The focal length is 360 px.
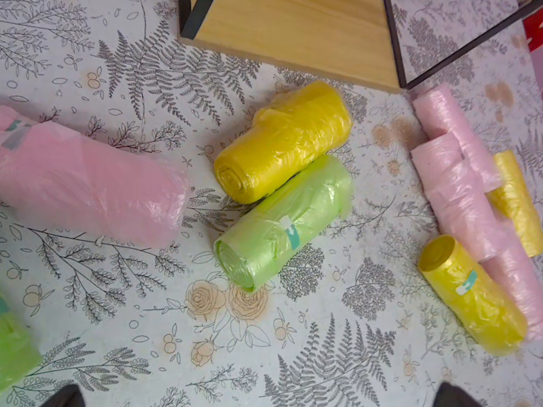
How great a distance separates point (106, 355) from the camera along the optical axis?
0.258m

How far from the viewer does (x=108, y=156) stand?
23.6 centimetres

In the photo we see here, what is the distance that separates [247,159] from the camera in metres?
0.301

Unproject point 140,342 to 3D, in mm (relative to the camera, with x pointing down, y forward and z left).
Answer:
(95, 269, 96)

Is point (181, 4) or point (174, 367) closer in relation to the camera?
point (174, 367)

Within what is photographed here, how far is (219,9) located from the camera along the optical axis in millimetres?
352

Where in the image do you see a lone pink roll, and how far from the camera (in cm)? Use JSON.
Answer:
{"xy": [63, 174], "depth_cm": 21.9}

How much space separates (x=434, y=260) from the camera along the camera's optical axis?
39.8 cm

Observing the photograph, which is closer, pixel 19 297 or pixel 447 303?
pixel 19 297

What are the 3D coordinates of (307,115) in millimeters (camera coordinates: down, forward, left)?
(-76, 335, -33)

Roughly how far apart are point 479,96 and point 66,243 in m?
0.581

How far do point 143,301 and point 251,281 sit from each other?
8.2 centimetres

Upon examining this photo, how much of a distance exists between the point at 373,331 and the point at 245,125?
22.8cm

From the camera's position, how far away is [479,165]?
43.4 centimetres

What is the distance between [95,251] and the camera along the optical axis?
26.8 centimetres

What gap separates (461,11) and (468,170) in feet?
1.079

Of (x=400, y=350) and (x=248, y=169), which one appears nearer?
(x=248, y=169)

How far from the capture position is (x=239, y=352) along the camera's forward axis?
30.1cm
